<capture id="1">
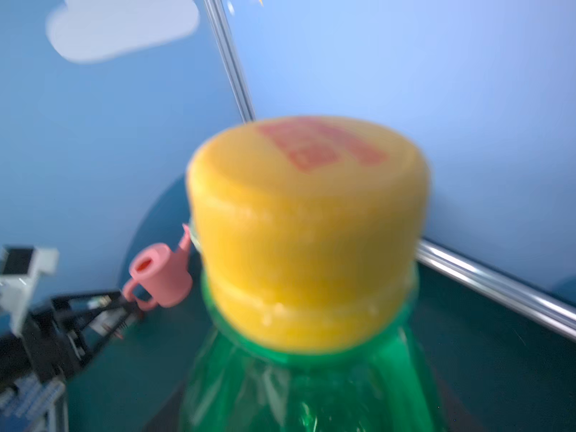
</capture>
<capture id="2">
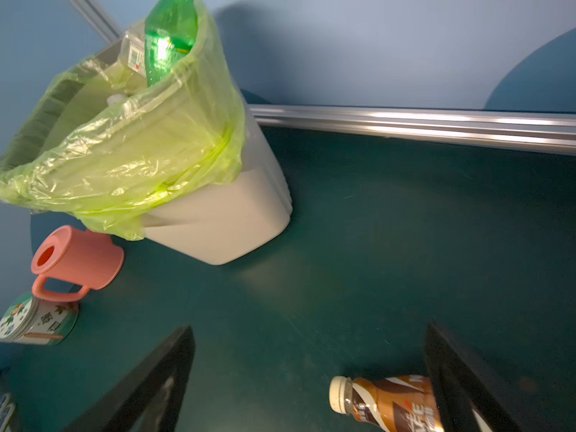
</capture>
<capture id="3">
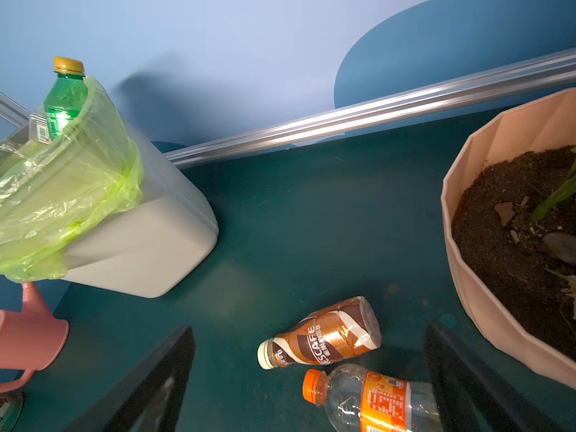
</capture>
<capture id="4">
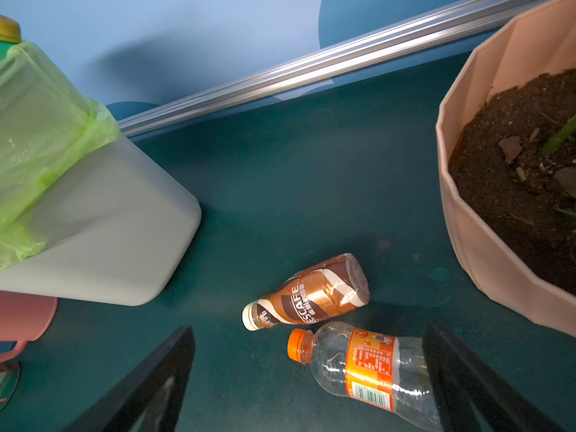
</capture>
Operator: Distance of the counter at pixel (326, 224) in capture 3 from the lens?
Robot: Roughly 16.9 inches.
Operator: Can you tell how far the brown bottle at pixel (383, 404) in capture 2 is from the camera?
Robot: The camera is 9.9 inches from the brown bottle at pixel (383, 404) in capture 2.
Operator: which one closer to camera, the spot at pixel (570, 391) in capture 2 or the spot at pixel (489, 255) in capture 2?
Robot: It's the spot at pixel (570, 391) in capture 2.
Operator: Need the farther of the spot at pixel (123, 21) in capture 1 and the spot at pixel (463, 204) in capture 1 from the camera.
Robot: My answer is the spot at pixel (123, 21) in capture 1.
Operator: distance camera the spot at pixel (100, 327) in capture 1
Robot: Looks like 13.0 inches.
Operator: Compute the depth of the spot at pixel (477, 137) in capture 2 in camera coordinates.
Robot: The camera is 12.2 inches from the spot at pixel (477, 137) in capture 2.
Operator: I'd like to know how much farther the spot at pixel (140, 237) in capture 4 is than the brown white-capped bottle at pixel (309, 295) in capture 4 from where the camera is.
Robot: Depth difference is 4.4 inches.
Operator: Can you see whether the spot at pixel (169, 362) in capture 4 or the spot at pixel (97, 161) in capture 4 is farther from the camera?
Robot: The spot at pixel (97, 161) in capture 4, I'd say.
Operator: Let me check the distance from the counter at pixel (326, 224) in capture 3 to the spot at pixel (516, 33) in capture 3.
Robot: Best guess: 14.2 inches.
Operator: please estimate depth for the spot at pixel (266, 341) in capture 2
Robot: Depth: 14.7 inches.
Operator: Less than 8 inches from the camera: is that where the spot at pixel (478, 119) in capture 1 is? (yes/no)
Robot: No
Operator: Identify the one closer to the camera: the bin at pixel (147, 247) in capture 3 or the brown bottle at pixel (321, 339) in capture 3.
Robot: The brown bottle is nearer.
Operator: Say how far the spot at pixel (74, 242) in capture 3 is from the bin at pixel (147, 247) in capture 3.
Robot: It comes to 3.6 inches.
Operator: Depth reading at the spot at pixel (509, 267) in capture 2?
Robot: The camera is 11.5 inches from the spot at pixel (509, 267) in capture 2.
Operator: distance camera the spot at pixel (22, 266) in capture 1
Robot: Maybe 11.4 inches.
